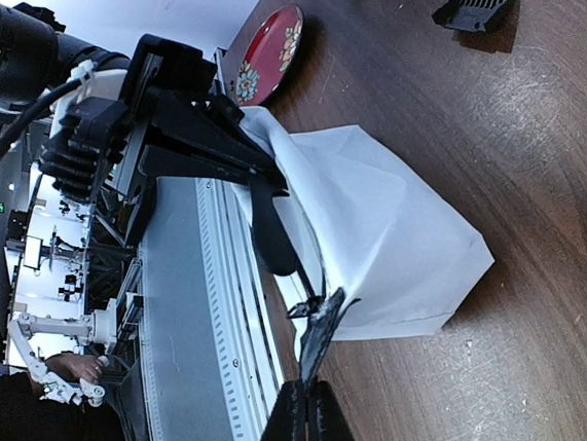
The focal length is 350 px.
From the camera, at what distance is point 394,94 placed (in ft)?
0.856

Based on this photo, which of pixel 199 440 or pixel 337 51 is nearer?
pixel 337 51

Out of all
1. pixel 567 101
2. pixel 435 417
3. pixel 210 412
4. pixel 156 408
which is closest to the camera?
pixel 567 101

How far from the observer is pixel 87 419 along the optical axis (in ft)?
2.602

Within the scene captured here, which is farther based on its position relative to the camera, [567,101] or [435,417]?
[435,417]

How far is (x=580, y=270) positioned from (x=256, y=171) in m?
0.185

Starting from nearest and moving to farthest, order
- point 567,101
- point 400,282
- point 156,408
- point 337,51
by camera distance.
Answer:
point 400,282 → point 567,101 → point 337,51 → point 156,408

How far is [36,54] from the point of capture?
0.475 feet

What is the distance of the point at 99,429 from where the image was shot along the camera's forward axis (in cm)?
79.4

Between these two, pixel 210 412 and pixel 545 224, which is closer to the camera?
pixel 545 224

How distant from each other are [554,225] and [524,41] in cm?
12.1

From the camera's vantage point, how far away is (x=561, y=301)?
140 mm

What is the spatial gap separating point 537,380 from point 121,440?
3.573ft

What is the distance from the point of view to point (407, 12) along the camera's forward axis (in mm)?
258

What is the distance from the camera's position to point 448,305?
14.6cm

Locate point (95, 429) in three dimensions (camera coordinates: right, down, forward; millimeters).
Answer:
(-581, 614, 783)

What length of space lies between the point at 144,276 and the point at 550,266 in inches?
33.27

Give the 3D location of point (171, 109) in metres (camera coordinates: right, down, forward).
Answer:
(-0.066, -0.059, 0.174)

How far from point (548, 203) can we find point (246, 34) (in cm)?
56.7

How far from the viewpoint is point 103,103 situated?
0.425 ft

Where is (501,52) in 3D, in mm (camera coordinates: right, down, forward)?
(138, -110, 185)

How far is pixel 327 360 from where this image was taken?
0.892 feet

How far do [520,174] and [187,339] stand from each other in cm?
50.3
